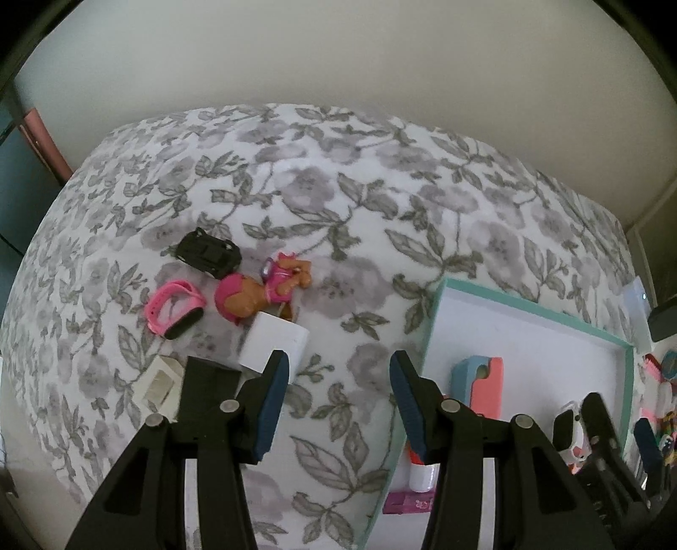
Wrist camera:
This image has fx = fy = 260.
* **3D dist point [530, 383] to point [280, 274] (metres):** 0.241
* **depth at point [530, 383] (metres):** 0.177
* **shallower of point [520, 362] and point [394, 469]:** point [394, 469]
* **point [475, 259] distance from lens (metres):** 0.227
